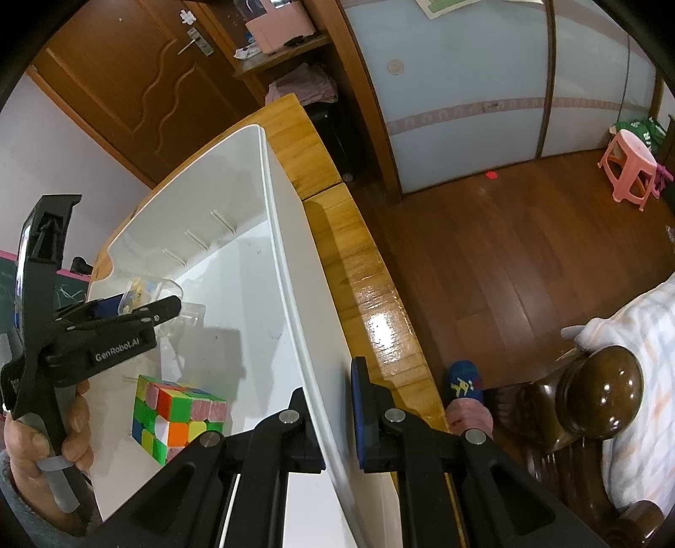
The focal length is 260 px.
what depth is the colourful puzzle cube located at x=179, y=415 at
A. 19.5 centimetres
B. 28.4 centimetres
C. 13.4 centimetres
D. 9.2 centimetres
C

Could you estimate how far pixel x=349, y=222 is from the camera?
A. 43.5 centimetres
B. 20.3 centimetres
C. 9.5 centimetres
B

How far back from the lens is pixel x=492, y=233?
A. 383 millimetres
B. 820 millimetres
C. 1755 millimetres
B

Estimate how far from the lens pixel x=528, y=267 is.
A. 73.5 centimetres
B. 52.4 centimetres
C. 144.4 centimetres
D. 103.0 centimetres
A

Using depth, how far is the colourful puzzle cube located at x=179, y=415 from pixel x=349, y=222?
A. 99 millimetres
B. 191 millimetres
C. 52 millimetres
B

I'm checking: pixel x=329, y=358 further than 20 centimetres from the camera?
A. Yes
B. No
B

